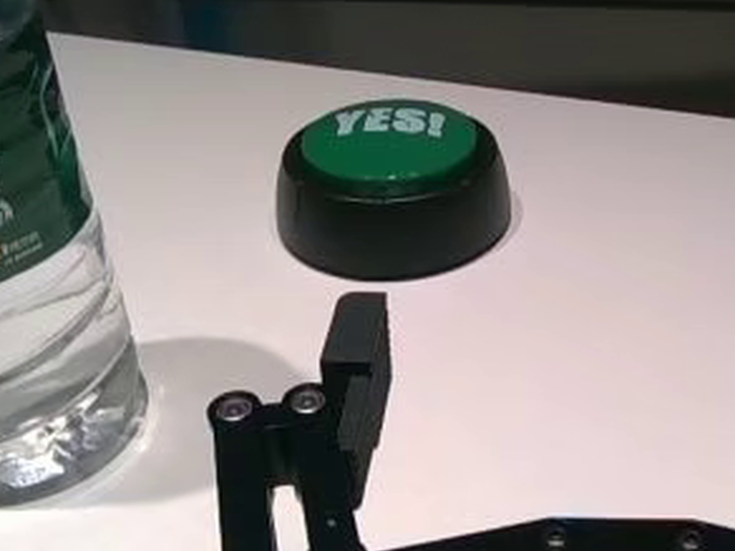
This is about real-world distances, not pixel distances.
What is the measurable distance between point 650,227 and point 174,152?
8.13 inches

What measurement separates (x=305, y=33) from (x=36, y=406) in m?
0.80

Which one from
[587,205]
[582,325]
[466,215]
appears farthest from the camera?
[587,205]

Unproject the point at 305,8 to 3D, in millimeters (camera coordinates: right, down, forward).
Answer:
(-61, -269, 1007)

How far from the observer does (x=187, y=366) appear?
0.32 metres

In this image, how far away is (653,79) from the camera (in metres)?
0.95

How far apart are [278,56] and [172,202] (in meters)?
0.68

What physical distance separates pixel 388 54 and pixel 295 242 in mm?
683

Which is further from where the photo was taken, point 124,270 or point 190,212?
point 190,212

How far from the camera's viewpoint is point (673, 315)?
31.3 cm

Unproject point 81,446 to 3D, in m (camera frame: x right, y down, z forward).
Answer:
(-0.075, 0.045, 0.284)

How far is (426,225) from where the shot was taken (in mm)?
340

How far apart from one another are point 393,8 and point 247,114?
1.820 ft

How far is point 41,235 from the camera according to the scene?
24.8 centimetres

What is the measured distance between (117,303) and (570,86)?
778mm

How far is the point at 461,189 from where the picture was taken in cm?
34.0

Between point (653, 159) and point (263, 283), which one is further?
point (653, 159)

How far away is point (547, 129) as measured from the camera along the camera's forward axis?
0.43 meters

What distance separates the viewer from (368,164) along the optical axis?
1.127 ft

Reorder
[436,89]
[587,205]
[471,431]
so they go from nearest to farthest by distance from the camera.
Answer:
1. [471,431]
2. [587,205]
3. [436,89]

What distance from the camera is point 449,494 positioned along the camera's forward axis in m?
0.26

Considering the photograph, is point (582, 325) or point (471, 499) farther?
point (582, 325)

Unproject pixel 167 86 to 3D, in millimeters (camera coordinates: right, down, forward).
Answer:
(-96, -92, 497)
